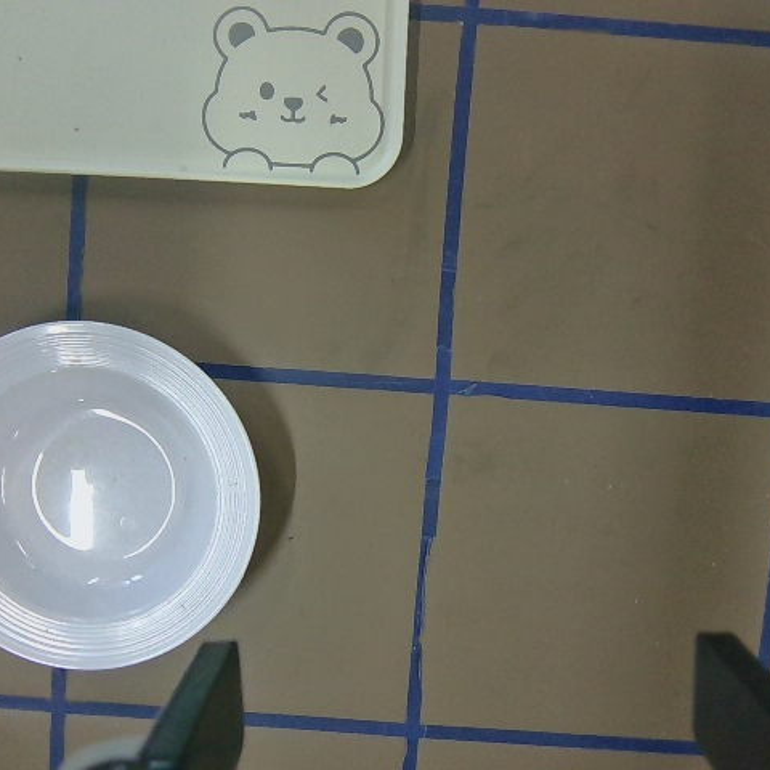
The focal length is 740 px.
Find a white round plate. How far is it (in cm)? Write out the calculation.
Position in the image: (81, 474)
Opposite edges: (82, 323), (82, 668)
Span in pixels = 668 - 323 = 345 px
Real span ≈ 22.3 cm
Depth = focal length * real span / span in pixels = 740 * 22.3 / 345 = 47.8 cm
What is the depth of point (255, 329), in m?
0.491
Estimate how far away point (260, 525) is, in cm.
50.2
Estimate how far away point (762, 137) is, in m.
0.483
